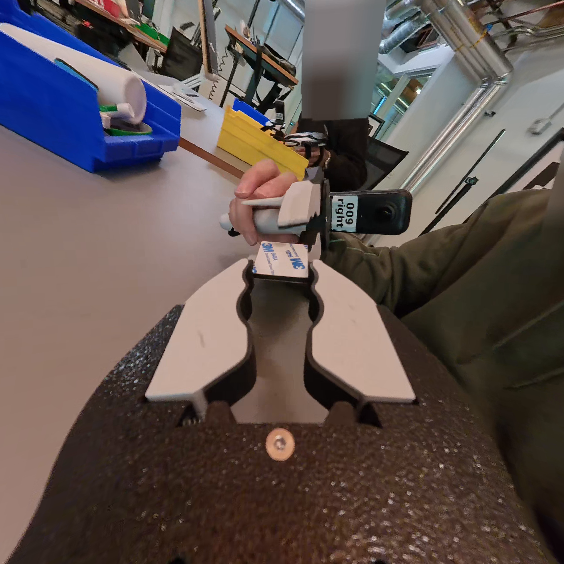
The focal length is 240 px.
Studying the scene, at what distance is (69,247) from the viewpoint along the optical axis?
0.705ft

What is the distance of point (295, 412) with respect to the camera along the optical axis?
21.0cm

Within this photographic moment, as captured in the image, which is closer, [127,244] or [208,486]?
[208,486]

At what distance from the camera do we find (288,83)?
2435 millimetres

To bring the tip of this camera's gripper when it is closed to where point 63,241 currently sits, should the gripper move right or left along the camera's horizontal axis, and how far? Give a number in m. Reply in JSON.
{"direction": "left", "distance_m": 0.200}

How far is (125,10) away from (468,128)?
4.579m

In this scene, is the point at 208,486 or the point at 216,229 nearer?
the point at 208,486

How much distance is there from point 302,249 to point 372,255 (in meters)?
0.285

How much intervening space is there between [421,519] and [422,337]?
1.176ft

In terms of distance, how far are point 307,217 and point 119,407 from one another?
0.134 m

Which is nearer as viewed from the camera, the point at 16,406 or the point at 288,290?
the point at 16,406

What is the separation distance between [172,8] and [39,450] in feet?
23.400

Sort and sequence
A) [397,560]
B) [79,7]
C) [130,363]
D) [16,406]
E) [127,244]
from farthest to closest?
[79,7], [127,244], [16,406], [130,363], [397,560]

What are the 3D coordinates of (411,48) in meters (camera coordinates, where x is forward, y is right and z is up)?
(3.906, 2.141, 3.853)

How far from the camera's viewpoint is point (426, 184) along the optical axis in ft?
11.447

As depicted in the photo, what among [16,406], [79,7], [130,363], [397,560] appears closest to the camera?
[397,560]

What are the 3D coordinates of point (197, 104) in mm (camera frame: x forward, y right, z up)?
(1079, -385, 808)

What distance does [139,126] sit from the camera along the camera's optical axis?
43.4cm

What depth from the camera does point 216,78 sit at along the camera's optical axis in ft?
3.219

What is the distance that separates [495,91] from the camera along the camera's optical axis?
2.828 metres

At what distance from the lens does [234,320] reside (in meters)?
0.085

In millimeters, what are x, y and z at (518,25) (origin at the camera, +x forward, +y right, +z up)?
(2684, 2677, 2907)

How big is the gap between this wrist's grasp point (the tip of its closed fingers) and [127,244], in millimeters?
202

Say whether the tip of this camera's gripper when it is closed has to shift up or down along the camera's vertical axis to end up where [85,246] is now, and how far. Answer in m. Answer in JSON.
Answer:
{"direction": "up", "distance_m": 0.023}

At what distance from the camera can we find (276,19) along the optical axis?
4.755 metres

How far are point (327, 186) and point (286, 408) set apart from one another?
0.685 feet

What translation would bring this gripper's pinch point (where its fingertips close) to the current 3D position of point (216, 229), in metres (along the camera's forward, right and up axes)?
(0.233, -0.104, 0.073)
